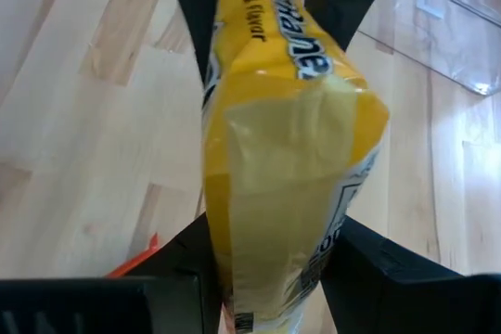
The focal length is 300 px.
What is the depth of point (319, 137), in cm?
5.4
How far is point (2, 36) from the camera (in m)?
0.26
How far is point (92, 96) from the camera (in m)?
0.26
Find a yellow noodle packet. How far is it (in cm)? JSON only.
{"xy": [297, 117], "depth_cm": 5.2}
